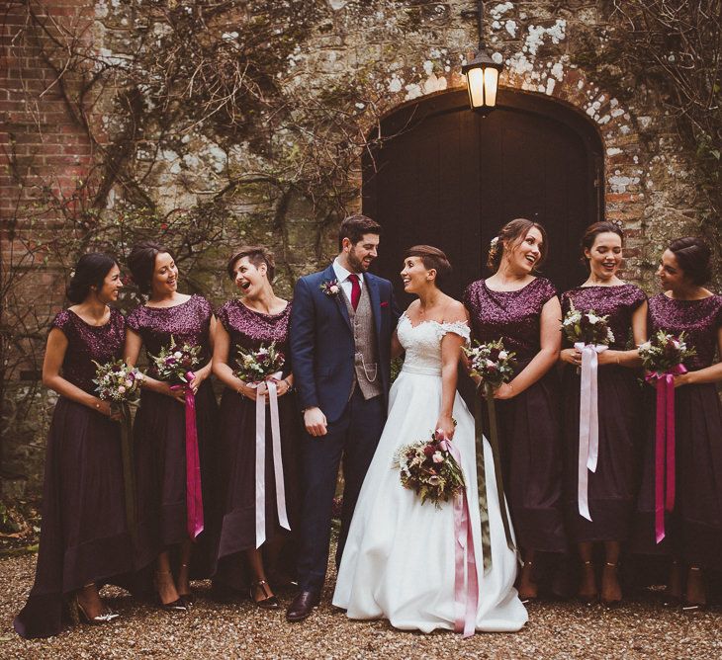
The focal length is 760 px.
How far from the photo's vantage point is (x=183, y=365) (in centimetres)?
412

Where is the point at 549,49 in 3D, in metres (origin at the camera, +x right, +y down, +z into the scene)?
(1.55, -2.31, 6.23)

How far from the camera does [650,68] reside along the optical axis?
610cm

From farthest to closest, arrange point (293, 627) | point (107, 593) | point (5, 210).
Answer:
1. point (5, 210)
2. point (107, 593)
3. point (293, 627)

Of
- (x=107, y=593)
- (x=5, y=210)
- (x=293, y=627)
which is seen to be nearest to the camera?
(x=293, y=627)

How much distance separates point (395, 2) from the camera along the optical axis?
6336 mm

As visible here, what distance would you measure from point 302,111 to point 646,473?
13.1 feet

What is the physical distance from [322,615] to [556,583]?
130cm

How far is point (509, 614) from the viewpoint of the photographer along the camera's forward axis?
12.8 feet

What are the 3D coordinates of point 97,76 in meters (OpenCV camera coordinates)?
(-2.21, -2.13, 6.34)

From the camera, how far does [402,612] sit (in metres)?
3.79

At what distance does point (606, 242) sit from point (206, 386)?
2477 millimetres

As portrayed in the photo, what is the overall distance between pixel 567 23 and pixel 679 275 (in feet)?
10.1

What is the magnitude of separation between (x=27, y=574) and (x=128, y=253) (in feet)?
8.58

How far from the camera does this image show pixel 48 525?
13.2 feet

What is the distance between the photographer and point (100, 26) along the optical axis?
634 centimetres

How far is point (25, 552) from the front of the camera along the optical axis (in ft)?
18.3

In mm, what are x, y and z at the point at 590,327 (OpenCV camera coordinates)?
(1230, -13, 4039)

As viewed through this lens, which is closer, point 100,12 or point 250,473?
point 250,473

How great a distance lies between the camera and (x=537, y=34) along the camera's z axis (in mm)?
6234

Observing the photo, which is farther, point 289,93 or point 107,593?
point 289,93

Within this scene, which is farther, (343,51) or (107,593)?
(343,51)

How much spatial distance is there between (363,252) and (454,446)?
119 cm
